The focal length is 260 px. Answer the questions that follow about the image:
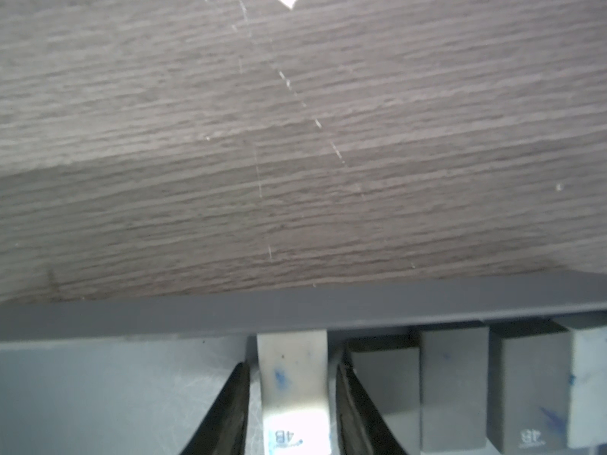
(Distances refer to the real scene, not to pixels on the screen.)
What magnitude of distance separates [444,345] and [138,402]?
0.120m

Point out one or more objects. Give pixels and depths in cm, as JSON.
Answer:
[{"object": "white eraser", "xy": [293, 378], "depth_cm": 8.2}]

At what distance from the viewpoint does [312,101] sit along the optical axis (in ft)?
0.293

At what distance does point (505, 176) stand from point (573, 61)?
0.041 meters

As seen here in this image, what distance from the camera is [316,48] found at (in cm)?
8.7

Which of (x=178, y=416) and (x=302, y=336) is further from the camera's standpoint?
(x=178, y=416)

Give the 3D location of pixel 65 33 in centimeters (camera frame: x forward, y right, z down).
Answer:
(8.3, -7.9, -6.0)

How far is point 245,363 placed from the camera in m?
0.098

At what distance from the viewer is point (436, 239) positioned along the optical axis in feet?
0.318

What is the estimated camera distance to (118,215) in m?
0.092

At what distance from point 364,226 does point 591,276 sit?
0.272ft

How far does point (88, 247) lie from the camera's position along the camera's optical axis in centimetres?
9.4

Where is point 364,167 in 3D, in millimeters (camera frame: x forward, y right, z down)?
(93, 22, -20)

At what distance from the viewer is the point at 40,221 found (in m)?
0.092

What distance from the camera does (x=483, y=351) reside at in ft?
0.301

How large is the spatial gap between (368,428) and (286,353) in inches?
1.14
